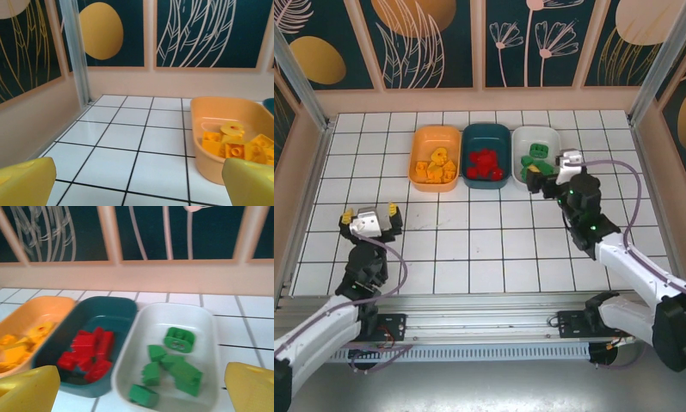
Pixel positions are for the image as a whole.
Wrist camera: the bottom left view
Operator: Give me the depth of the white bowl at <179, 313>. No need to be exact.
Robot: Roughly 16 inches
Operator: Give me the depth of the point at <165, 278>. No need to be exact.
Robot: Roughly 21 inches
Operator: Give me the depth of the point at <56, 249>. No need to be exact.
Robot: Roughly 21 inches
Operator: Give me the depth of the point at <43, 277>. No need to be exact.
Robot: Roughly 25 inches
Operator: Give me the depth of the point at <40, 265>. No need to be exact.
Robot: Roughly 24 inches
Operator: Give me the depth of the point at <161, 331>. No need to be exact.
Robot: Roughly 16 inches
